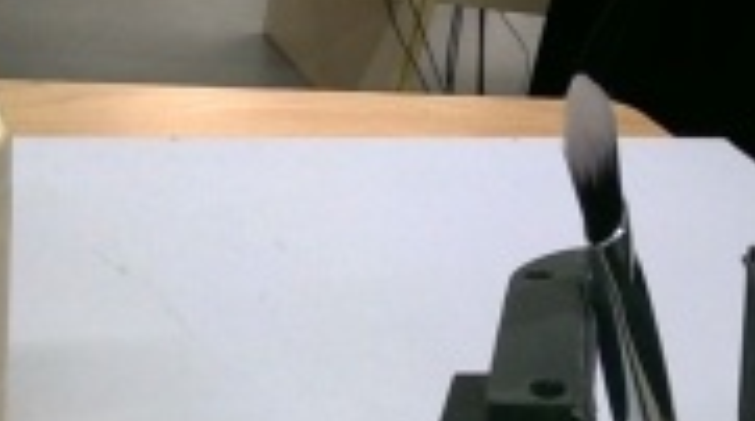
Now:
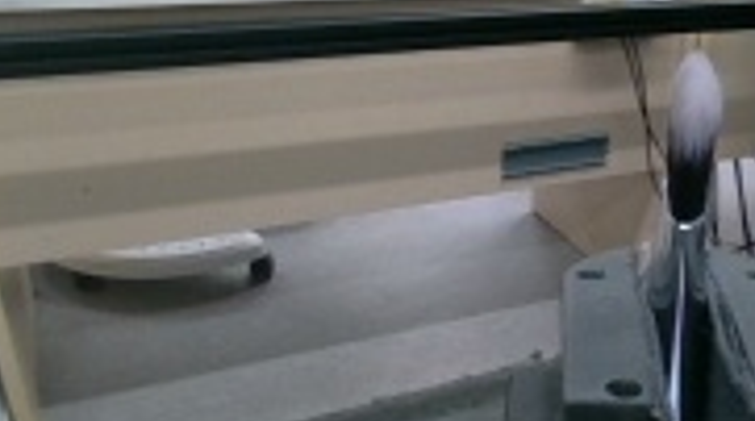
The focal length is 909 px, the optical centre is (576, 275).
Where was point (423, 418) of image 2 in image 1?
hidden
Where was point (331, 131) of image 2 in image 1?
out of view
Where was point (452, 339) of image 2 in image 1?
hidden
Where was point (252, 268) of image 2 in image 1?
out of view
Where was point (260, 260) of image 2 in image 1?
out of view
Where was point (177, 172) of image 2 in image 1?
out of view
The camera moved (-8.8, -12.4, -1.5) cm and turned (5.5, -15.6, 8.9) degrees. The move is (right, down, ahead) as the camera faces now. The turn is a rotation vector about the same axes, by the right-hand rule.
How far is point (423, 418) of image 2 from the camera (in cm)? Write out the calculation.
In image 1: hidden, so can't triangulate
Depth by eye ≈ 155.7 cm
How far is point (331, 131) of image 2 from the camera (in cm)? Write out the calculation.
In image 1: out of view, so can't triangulate
Depth by eye ≈ 142.9 cm
